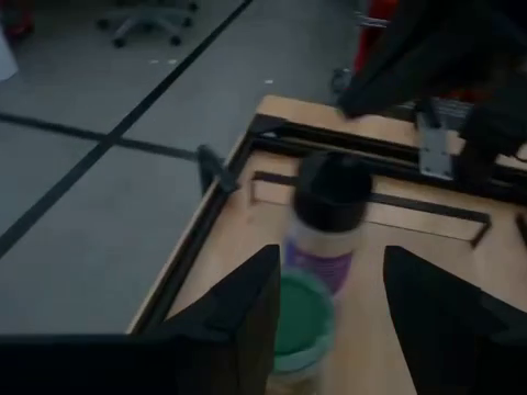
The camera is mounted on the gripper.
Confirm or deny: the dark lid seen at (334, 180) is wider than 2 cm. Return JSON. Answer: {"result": true}
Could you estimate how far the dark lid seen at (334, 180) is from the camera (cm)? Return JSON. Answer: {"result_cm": 19.0}
